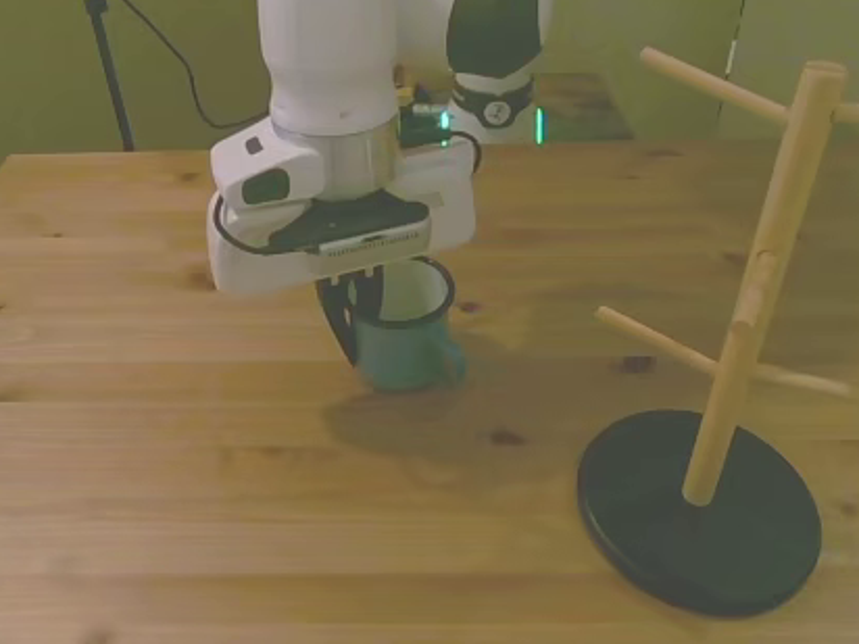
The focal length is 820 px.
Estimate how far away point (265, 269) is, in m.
0.58
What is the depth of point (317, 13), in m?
0.48
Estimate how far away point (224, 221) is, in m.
0.54
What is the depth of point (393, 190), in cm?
58.0
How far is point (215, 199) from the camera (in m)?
0.56
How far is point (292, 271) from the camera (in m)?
0.58
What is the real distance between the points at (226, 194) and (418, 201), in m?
0.14
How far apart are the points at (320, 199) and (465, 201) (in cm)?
11.4
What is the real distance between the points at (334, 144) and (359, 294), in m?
0.15
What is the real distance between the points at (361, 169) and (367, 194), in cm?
3.4
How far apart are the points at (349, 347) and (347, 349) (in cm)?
0.2
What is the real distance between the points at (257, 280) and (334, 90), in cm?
15.6
